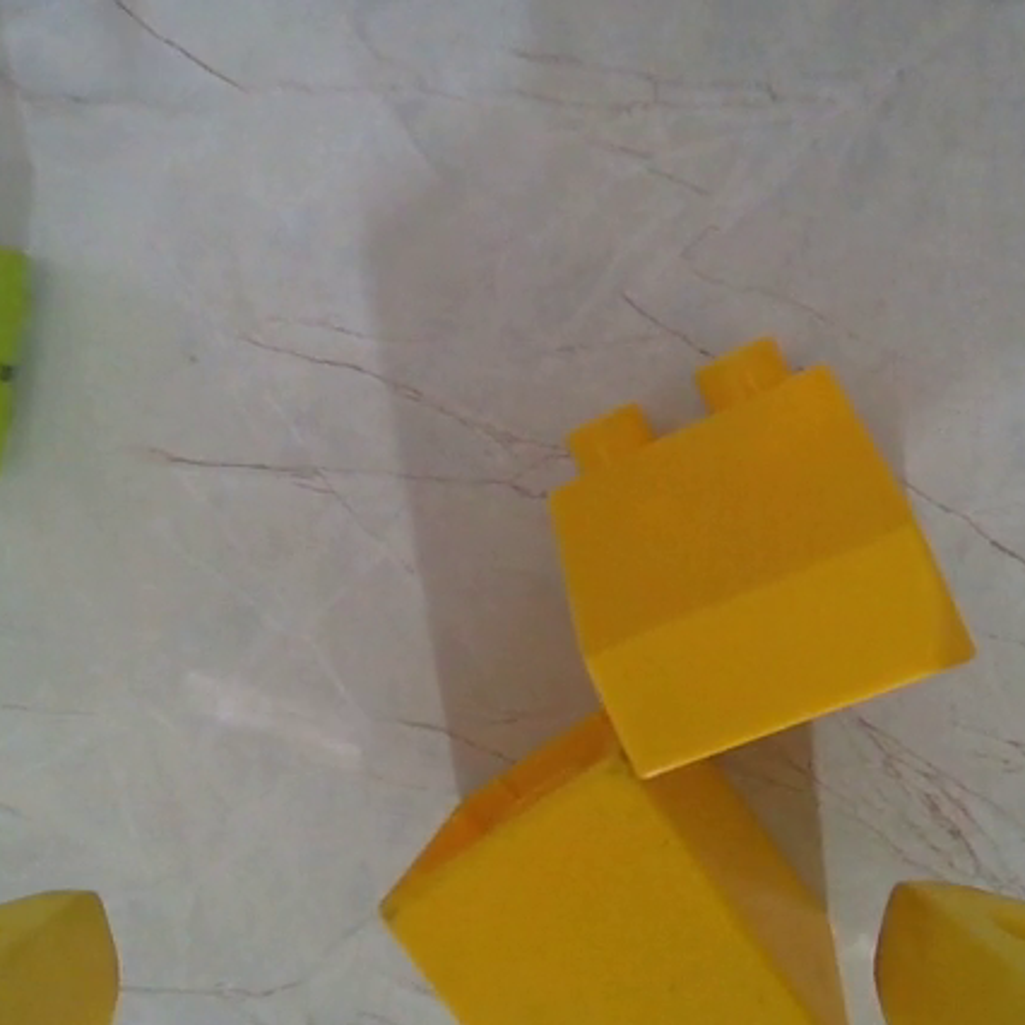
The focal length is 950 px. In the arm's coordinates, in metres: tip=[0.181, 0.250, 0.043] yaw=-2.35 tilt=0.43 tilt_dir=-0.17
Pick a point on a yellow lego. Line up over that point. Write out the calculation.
Yellow lego: pixel (634, 975)
Spot straight below the gripper: (497, 928)
Error right in the image ≈ 0.013 m
Error up in the image ≈ -0.004 m
Image right, in the arm's axes = (cos(yaw), sin(yaw)) = (cos(-2.35), sin(-2.35)) = (-0.703, -0.711)
Image up, in the arm's axes = (-sin(yaw), cos(yaw)) = (0.711, -0.703)
Move = error right · image right + error up · image up = 0.013 · (-0.703, -0.711) + (-0.004) · (0.711, -0.703) = (-0.012, -0.006) m
Goal = tip + move = (0.181, 0.250) + (-0.012, -0.006) = (0.169, 0.244) m
Length of the move = √((-0.012)² + (-0.006)²) = 0.013 m
Lined up to begin with (within 0.02 m)? 0.013 < 0.02, so yes
